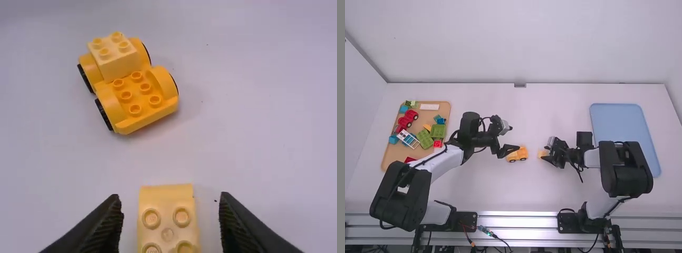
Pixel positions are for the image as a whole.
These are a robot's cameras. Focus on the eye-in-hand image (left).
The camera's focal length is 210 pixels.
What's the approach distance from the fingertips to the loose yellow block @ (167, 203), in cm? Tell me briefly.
The approach-axis offset between the TCP and the loose yellow block @ (167, 203) is 1.1 cm.
